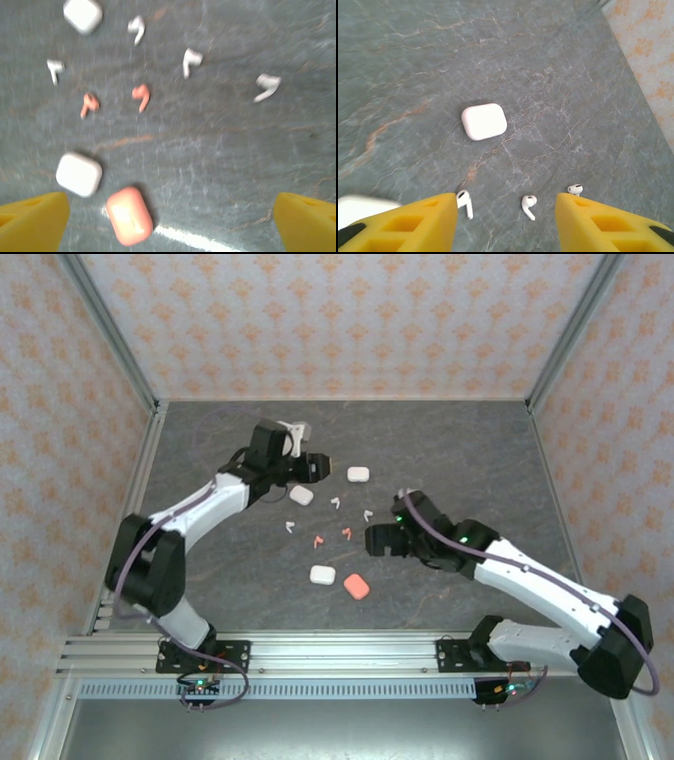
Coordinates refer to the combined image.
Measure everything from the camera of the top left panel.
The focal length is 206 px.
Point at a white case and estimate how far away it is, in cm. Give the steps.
Position in the image: (78, 173)
Edges: (70, 191), (86, 156)
Apparent size = sqrt((86 - 70)^2 + (191 - 156)^2) = 38 px
Actual size: about 4.6 cm
Distance from the camera = focal length * actual size / apparent size = 206 * 4.6 / 38 = 24.9 cm
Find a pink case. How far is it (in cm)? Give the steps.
Position in the image: (130, 215)
Edges: (119, 191), (139, 242)
Apparent size = sqrt((139 - 119)^2 + (242 - 191)^2) = 55 px
Actual size: about 6.0 cm
Distance from the camera = focal length * actual size / apparent size = 206 * 6.0 / 55 = 22.5 cm
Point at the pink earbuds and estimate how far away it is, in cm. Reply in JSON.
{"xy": [140, 95], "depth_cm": 25.6}
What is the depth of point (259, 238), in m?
0.210
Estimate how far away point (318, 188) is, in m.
0.203
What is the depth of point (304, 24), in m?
0.228
